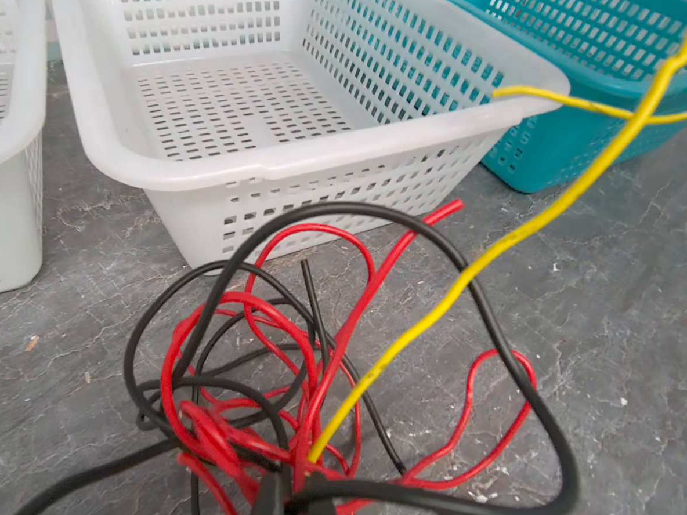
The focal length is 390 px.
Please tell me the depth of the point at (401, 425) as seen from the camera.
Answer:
~8.1 in
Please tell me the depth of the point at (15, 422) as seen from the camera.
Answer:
~6.3 in
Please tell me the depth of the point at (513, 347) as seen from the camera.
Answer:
~10.0 in
